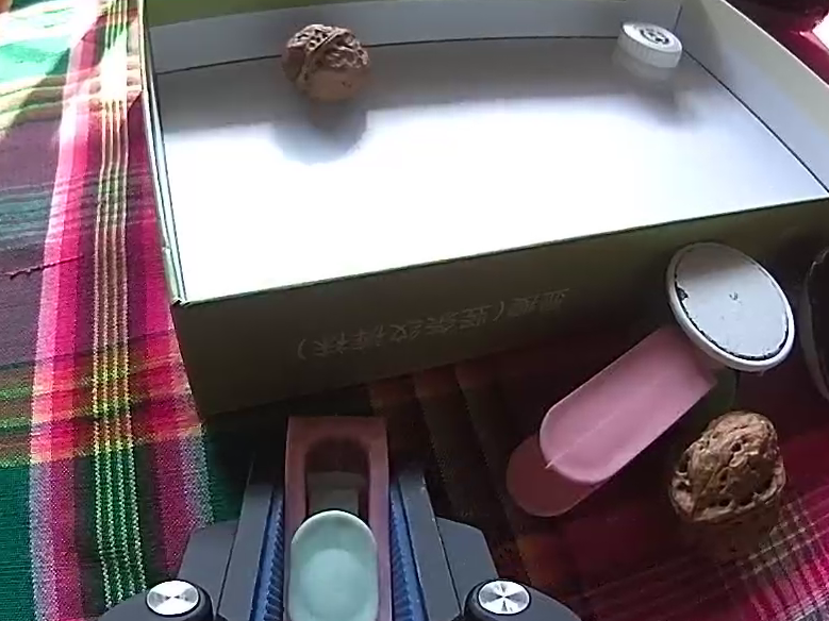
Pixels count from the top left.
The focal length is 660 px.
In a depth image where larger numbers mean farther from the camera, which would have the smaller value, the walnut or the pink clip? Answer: The pink clip
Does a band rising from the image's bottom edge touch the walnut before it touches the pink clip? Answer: No
